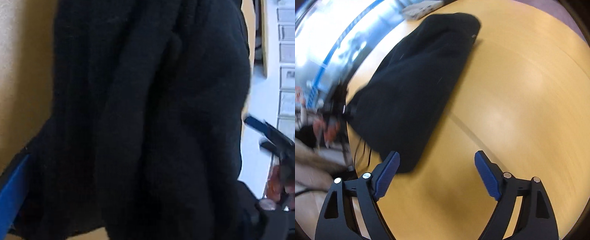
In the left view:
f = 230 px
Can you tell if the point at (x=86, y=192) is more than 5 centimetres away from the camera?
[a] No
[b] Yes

b

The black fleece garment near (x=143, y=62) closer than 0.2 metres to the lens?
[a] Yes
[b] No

a

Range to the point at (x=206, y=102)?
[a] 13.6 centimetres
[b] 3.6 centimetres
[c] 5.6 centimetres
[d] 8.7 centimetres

d

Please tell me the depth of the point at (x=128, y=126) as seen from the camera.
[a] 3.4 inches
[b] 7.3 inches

a

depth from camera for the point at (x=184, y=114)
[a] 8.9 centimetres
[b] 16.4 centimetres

a

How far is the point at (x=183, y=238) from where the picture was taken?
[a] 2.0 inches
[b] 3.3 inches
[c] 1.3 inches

b

